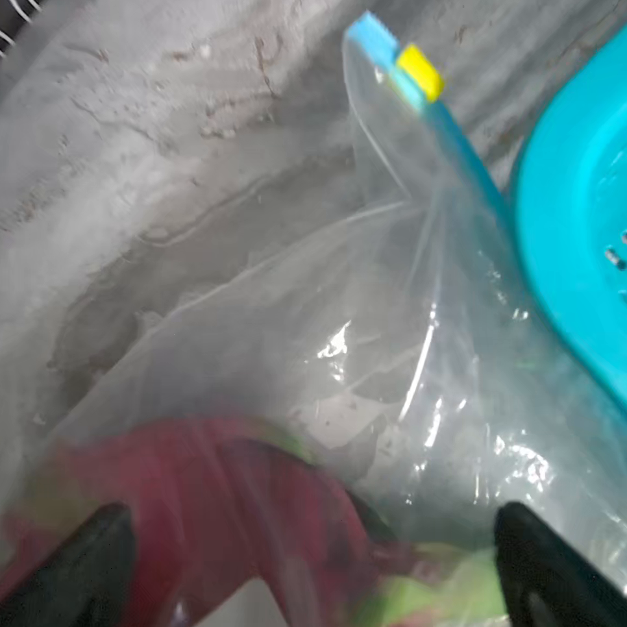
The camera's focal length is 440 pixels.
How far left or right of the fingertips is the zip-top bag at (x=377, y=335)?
About 2.5 cm right, I think.
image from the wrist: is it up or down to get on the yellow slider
Direction: up.
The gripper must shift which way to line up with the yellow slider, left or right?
Going by the photo, right.
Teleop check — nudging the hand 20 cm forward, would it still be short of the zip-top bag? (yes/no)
No.
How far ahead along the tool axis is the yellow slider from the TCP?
Close to 5.9 cm.
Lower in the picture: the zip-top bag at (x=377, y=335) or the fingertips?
The fingertips are lower in the picture.
